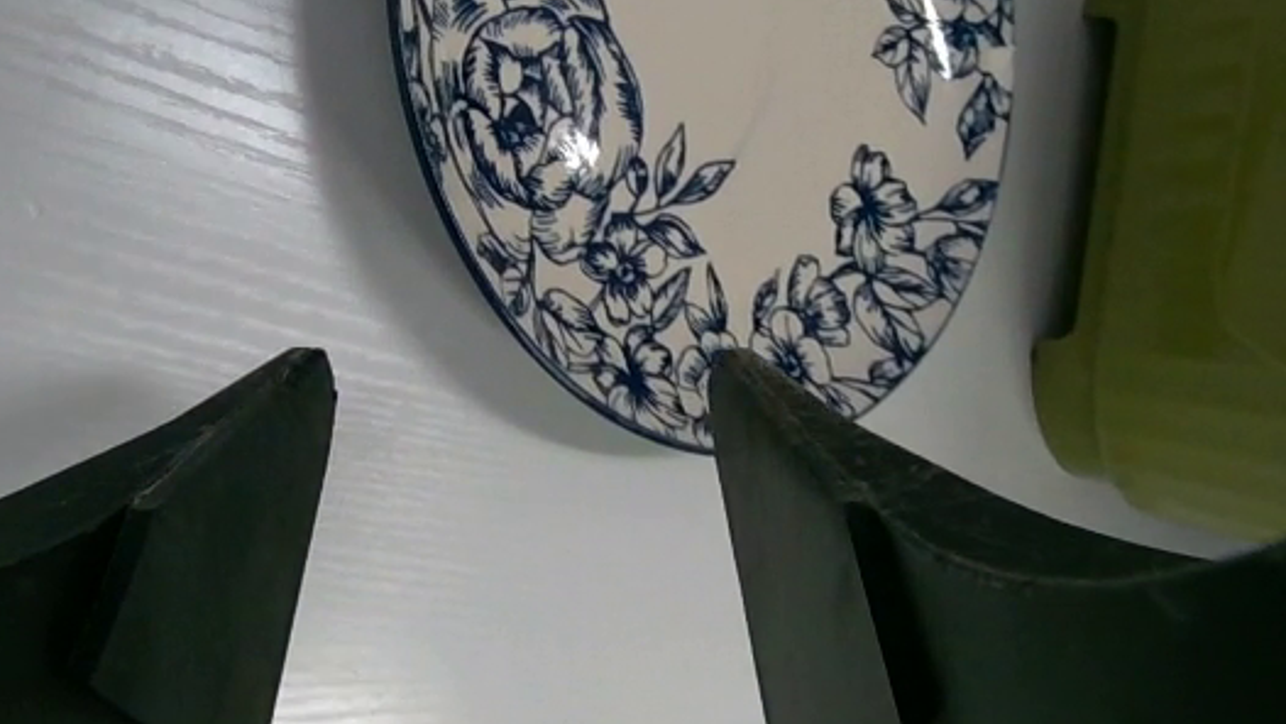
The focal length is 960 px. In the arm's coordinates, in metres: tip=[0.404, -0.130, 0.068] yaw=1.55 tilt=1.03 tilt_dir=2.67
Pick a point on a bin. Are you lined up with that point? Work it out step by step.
Bin: at (1208, 275)
Going straight down, the gripper lands at: (358, 342)
Error right in the image: about 0.276 m
Error up in the image: about 0.009 m
Image right, in the arm's axes = (cos(yaw), sin(yaw)) = (cos(1.55), sin(1.55)) = (0.021, 1.000)
Image up, in the arm's axes = (-sin(yaw), cos(yaw)) = (-1.000, 0.021)
Move = error right * image right + error up * image up = 0.276 * (0.021, 1.000) + 0.009 * (-1.000, 0.021) = (-0.003, 0.276) m
New position = tip + move = (0.404, -0.130) + (-0.003, 0.276) = (0.401, 0.146) m
Length of the move = sqrt((-0.003)^2 + 0.276^2) = 0.276 m
Lined up (within 0.02 m)? 0.276 >= 0.02, so no
